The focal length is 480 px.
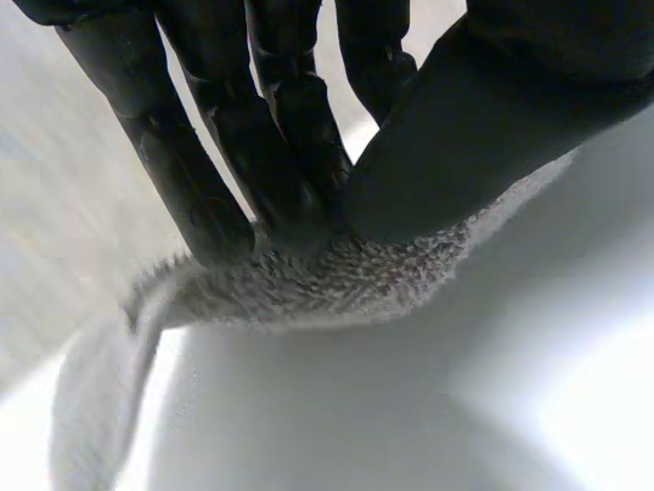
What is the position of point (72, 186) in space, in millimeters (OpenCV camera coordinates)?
(-310, -72, 599)

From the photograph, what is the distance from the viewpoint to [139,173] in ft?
2.05

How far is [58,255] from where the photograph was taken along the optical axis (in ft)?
1.98

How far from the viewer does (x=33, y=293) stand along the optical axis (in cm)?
59.8

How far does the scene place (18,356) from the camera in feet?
1.97

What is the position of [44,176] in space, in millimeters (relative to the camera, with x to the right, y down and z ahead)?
(-336, -81, 586)

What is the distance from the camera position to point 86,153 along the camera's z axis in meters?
0.60

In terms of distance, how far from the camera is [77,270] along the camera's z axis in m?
0.61

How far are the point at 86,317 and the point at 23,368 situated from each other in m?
0.09

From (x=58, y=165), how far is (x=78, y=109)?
7.1 centimetres

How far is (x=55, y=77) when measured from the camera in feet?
1.89

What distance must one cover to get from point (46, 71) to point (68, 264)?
0.23 meters

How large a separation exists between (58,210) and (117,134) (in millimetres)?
117

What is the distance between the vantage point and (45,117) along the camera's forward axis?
57.8 cm

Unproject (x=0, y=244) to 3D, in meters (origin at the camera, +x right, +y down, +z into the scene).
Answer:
(-0.383, 0.000, 0.579)

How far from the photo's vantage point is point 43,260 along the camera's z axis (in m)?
0.60
